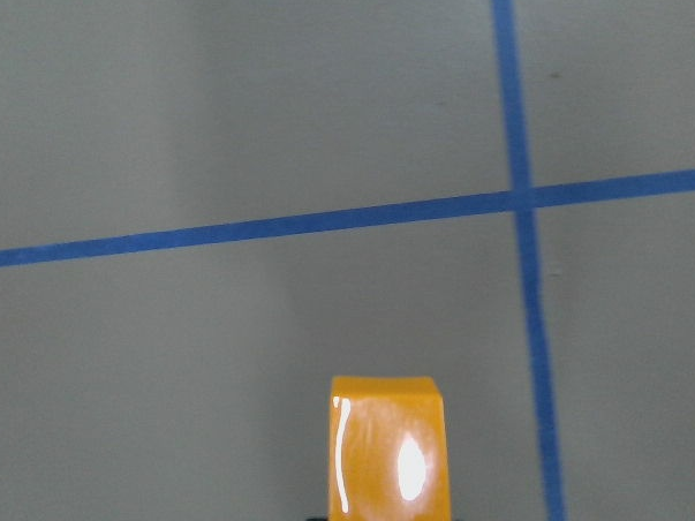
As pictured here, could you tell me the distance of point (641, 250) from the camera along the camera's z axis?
0.253 m

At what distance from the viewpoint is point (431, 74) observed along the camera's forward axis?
264 mm

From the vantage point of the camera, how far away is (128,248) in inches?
11.62

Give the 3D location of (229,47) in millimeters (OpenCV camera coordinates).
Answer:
(-62, -112, 280)

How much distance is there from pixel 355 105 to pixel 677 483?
242mm

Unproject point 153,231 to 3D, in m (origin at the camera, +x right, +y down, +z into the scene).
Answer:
(-0.107, -0.016, 0.293)

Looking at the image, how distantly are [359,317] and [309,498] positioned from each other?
0.102m

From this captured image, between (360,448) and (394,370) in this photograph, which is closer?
(360,448)

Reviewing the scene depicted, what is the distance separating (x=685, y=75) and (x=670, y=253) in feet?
0.268

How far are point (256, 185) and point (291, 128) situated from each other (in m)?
0.035

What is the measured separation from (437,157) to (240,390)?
16.1cm

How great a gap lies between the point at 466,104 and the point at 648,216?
0.330ft

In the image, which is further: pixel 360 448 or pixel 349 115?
pixel 349 115

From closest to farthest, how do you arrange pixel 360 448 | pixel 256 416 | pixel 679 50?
pixel 360 448
pixel 679 50
pixel 256 416

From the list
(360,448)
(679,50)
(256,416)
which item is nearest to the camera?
(360,448)

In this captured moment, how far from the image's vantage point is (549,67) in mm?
254

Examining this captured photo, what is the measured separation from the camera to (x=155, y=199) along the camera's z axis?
292mm

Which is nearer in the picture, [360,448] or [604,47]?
[360,448]

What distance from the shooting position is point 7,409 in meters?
0.314

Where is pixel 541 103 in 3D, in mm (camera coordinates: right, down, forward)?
(93, -75, 256)

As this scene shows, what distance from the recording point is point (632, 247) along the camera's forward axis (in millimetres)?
253

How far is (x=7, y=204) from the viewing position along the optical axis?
0.307 metres

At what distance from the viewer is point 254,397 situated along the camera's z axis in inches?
11.34
